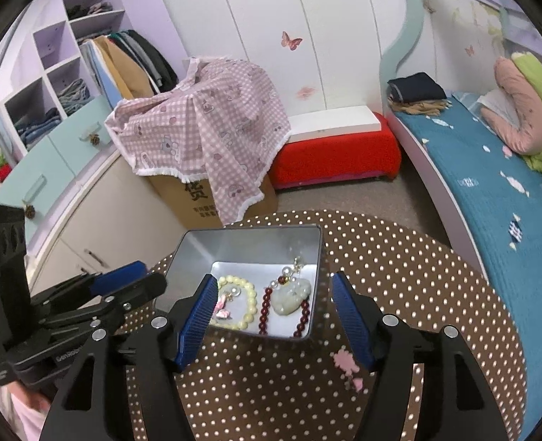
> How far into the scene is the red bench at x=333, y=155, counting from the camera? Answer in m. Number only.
1.140
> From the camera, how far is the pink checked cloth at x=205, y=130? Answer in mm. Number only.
670
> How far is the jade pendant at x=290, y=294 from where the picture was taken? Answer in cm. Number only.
20.8
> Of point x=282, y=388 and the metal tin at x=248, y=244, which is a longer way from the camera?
metal tin at x=248, y=244
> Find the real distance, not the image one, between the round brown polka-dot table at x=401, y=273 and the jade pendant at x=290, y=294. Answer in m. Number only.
0.116
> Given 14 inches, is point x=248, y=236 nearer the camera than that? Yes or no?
yes
